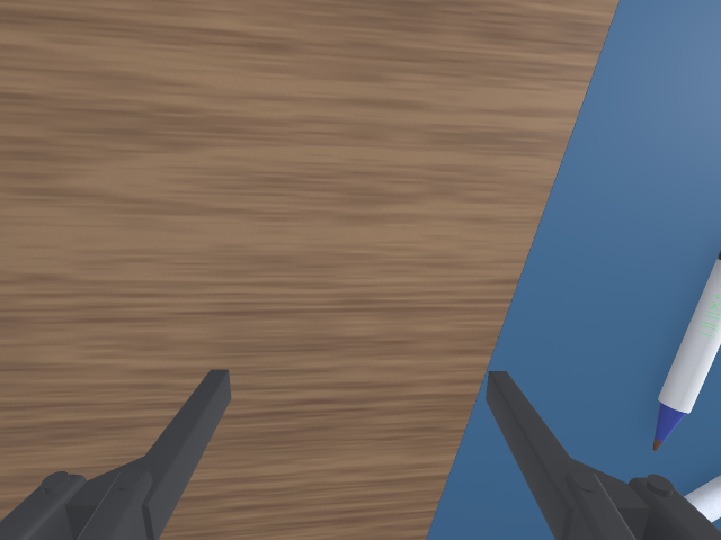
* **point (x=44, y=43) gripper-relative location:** left: 91 millimetres, up: 103 millimetres, forward: 16 millimetres
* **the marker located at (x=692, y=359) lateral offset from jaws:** right: 134 millimetres
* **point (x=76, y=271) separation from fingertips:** 100 millimetres
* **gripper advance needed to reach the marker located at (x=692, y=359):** 31 millimetres
